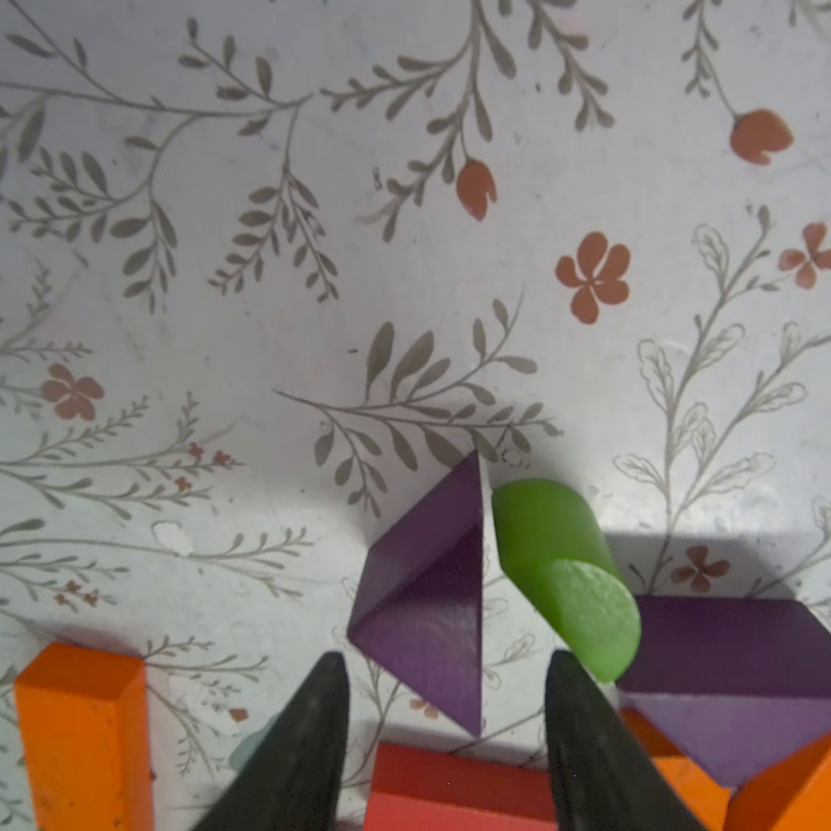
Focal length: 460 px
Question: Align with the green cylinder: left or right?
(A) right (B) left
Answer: A

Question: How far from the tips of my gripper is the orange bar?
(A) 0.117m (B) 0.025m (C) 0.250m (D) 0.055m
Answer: A

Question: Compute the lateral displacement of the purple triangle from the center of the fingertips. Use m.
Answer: Left: 0.005m

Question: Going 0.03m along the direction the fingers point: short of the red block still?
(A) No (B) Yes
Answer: A

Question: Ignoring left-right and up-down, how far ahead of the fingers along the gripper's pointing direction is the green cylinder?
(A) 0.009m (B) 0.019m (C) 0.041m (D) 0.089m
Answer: A

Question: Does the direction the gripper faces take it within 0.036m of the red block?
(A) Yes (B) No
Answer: B

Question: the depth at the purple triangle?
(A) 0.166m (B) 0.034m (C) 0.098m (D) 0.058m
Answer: C

